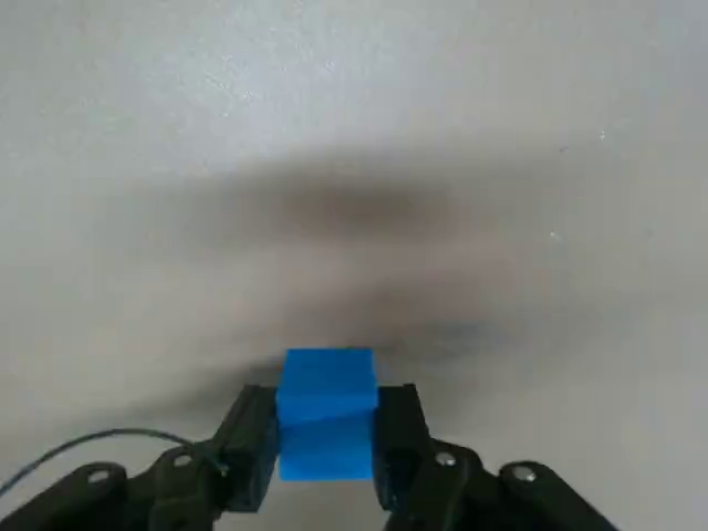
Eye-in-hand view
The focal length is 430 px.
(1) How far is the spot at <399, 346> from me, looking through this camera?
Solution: 17.6 cm
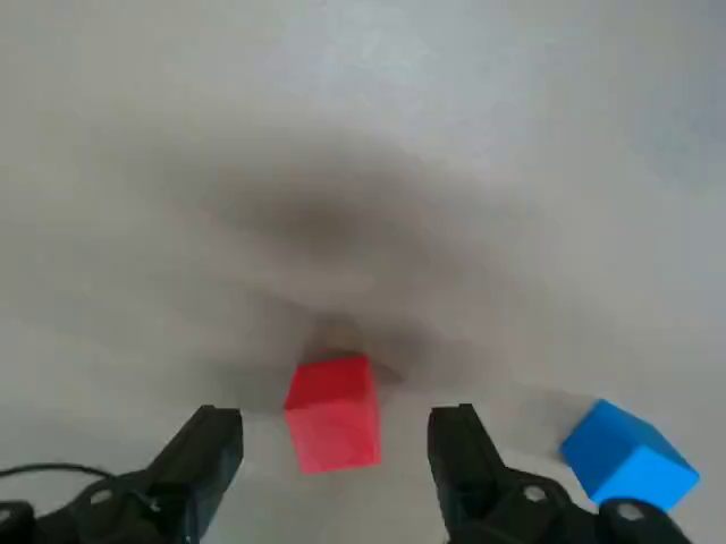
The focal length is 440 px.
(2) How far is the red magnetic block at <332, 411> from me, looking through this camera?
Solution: 17.6 cm
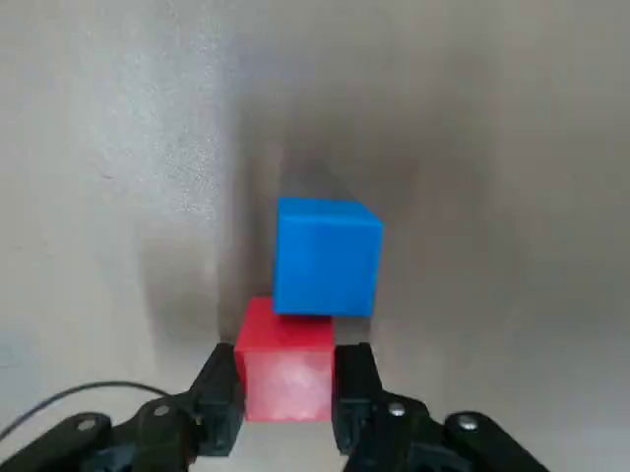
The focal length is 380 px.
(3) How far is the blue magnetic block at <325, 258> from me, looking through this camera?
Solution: 12.6 cm
